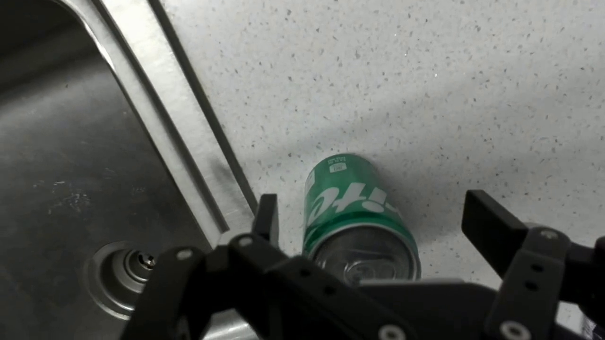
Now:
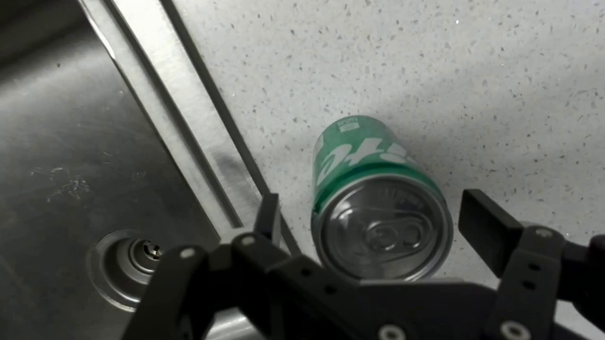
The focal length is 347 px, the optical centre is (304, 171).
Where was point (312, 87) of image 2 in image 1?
[304, 126]
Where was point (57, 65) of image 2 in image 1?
[65, 86]
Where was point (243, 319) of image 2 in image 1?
[234, 328]
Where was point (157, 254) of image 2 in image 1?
[151, 264]
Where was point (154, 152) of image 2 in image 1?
[154, 169]
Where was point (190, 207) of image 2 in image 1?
[186, 221]
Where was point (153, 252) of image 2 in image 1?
[147, 262]
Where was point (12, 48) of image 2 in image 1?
[23, 69]
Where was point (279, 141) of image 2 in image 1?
[273, 172]
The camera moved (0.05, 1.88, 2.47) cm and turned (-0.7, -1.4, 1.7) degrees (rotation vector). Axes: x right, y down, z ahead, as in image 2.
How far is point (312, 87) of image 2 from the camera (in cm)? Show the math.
Match in image 1: (304, 126)
Lens distortion: small
Without the rotation = (304, 126) rotated by (0.7, 1.4, -1.7) degrees = (311, 122)
Disparity in y = 122 - 87 = 35 px
Pixels from centre = 122 - 171 = -49 px
Depth = (focal length · move down - pixels from centre · move ahead) / disparity = (347 · 1.88 - (-49) · 2.47) / 35 = (652.36 - (-121.03)) / 35 = 773.39 / 35 = 22.1 cm
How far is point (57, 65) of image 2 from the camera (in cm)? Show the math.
Match in image 1: (65, 86)
Lens distortion: small
Without the rotation = (65, 86) rotated by (0.7, 1.4, -1.7) degrees = (74, 90)
Disparity in y = 90 - 65 = 25 px
Pixels from centre = 90 - 171 = -81 px
Depth = (focal length · move down - pixels from centre · move ahead) / disparity = (347 · 1.88 - (-81) · 2.47) / 25 = (652.36 - (-200.07)) / 25 = 852.43 / 25 = 34.1 cm
